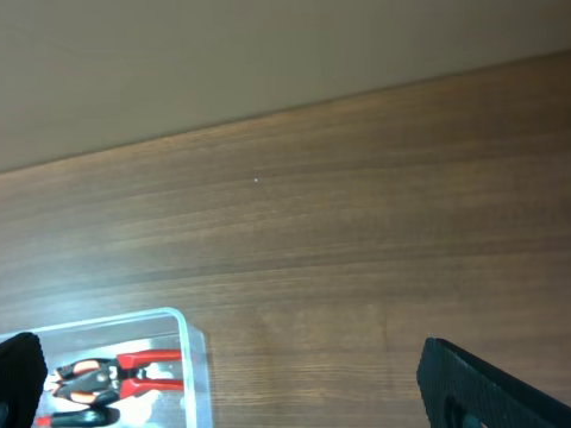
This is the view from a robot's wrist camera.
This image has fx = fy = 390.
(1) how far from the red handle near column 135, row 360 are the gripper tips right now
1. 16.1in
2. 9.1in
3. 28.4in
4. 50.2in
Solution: 1. 16.1in
